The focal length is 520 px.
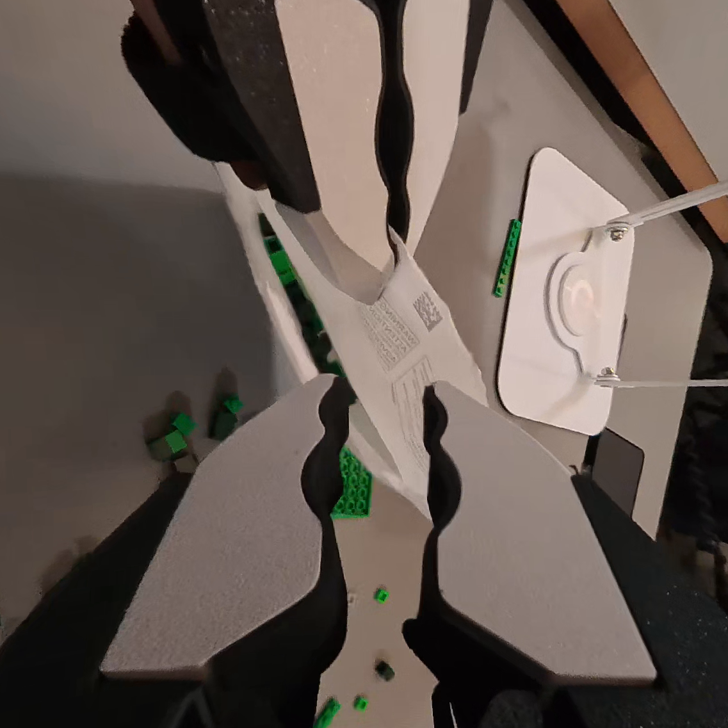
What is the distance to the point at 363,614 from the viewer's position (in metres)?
0.328

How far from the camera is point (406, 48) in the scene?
4.98 inches

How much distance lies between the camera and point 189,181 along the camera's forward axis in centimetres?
28.1

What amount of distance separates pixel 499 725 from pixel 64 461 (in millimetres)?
241

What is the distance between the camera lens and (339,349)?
0.162m

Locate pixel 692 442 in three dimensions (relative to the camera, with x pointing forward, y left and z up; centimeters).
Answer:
(172.2, -114.7, -28.9)

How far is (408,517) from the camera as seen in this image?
13.90 inches

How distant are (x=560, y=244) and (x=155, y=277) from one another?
0.337 metres

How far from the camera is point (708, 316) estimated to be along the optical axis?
204.0 cm

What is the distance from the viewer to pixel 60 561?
0.771 ft

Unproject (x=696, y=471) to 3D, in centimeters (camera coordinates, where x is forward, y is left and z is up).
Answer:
(156.0, -106.1, -35.4)

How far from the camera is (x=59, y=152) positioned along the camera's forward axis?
24.9cm

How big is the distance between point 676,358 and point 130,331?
0.578 meters

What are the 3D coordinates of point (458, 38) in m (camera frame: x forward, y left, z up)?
(0.138, -0.024, 0.079)

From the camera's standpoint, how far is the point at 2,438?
227 mm
